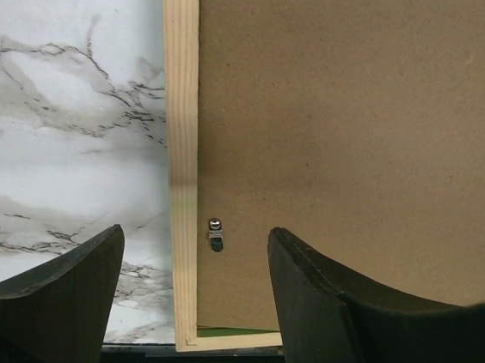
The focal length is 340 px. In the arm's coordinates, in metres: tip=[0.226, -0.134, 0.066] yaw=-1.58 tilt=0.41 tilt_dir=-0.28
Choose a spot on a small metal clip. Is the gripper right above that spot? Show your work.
Small metal clip: at (214, 223)
Going straight down, the gripper lands at: (192, 198)
Error right in the image ≈ 0.012 m
Error up in the image ≈ -0.024 m
Image right, in the arm's axes = (cos(yaw), sin(yaw)) = (cos(-1.58), sin(-1.58)) = (-0.009, -1.000)
Image up, in the arm's axes = (-sin(yaw), cos(yaw)) = (1.000, -0.009)
Move = error right · image right + error up · image up = 0.012 · (-0.009, -1.000) + (-0.024) · (1.000, -0.009) = (-0.024, -0.012) m
Goal = tip + move = (0.226, -0.134) + (-0.024, -0.012) = (0.202, -0.146) m
Length of the move = √((-0.024)² + (-0.012)²) = 0.027 m
Lined up (within 0.02 m)? 0.027 ≥ 0.02, so no
